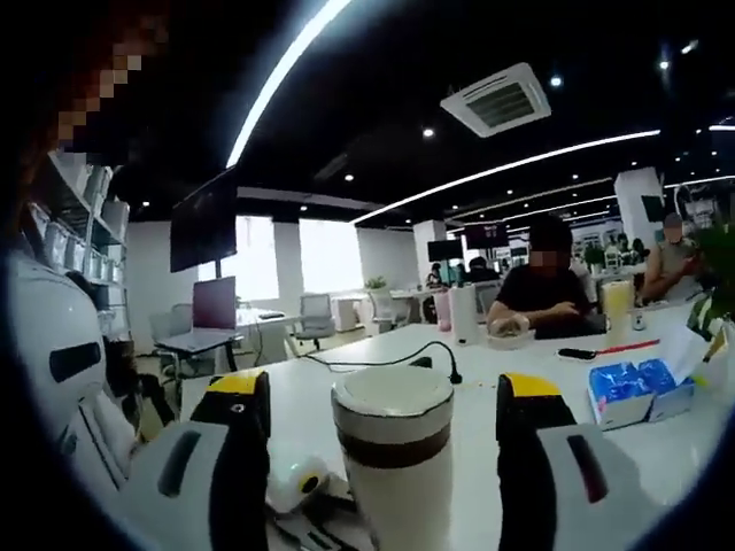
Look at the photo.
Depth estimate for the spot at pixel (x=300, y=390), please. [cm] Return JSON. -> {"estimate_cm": 56.6}
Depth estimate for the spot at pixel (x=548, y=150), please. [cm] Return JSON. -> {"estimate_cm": 280.6}
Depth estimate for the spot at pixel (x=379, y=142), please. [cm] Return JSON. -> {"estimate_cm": 319.5}
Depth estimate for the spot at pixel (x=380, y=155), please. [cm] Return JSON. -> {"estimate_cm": 356.0}
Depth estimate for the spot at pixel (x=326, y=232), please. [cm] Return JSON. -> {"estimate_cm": 563.5}
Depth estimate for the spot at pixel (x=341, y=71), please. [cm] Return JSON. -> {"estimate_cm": 175.8}
